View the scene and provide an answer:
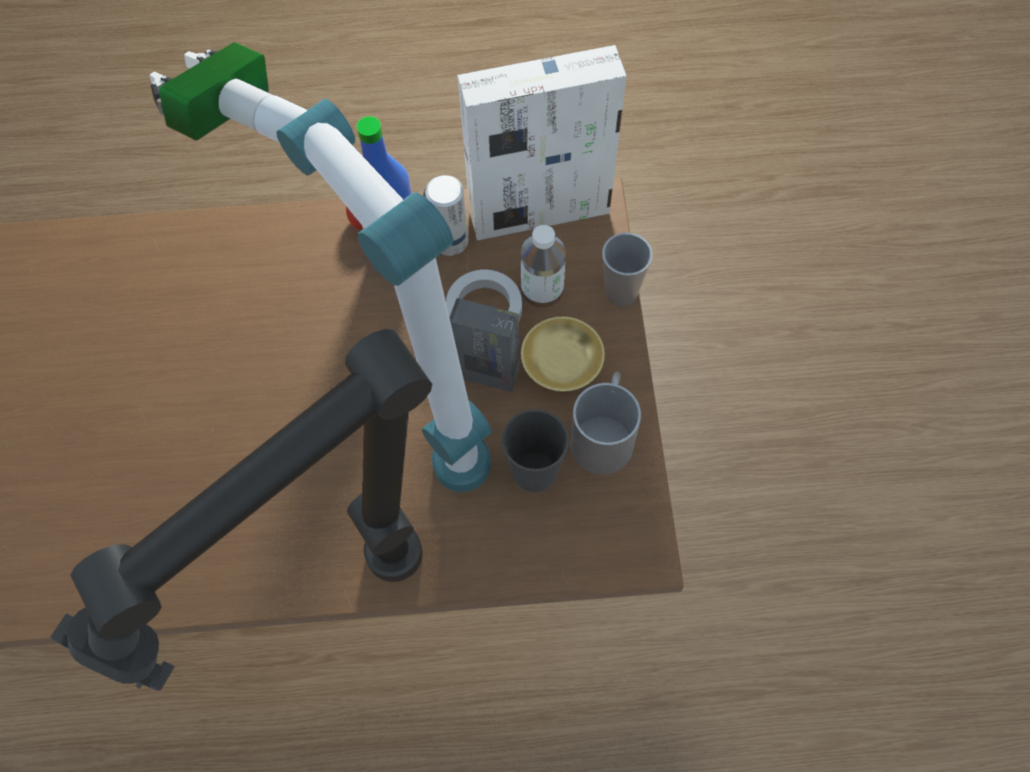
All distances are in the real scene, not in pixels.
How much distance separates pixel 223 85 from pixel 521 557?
0.69 meters

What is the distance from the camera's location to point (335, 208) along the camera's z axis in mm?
1594

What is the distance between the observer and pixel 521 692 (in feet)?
6.45

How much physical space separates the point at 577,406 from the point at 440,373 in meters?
0.27

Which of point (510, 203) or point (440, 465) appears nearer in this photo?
point (440, 465)

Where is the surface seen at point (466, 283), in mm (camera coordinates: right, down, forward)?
(-70, -149, 1507)

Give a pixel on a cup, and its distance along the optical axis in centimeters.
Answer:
(535, 448), 140.4 centimeters

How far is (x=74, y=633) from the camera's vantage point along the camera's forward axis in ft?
3.33

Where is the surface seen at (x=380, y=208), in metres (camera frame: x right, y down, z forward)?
(-0.124, -0.165, 0.960)

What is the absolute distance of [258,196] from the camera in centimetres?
245.8

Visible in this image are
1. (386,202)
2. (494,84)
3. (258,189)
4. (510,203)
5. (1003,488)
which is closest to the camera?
(386,202)

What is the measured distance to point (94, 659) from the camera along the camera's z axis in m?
1.01

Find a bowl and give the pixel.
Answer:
(562,353)

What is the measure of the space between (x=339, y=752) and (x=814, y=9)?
213.1 cm

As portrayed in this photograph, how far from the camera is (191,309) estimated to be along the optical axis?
1522 mm

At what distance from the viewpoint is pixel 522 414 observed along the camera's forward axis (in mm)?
1320

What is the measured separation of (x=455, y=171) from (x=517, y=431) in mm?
1280

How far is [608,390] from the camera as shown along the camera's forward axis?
1357mm

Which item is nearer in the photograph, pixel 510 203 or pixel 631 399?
pixel 631 399
